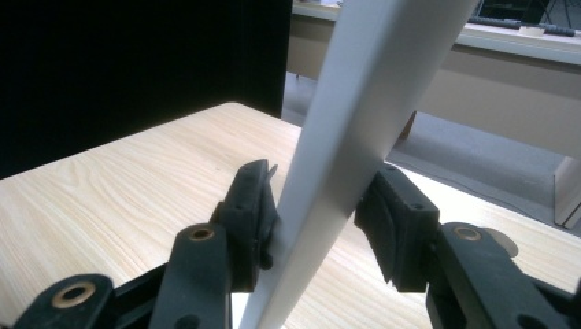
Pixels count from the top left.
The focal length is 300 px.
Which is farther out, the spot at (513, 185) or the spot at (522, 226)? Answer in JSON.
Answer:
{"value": "spot at (513, 185)"}
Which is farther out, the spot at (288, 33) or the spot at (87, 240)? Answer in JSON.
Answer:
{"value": "spot at (288, 33)"}
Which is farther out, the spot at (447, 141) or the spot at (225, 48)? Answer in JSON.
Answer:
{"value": "spot at (447, 141)"}
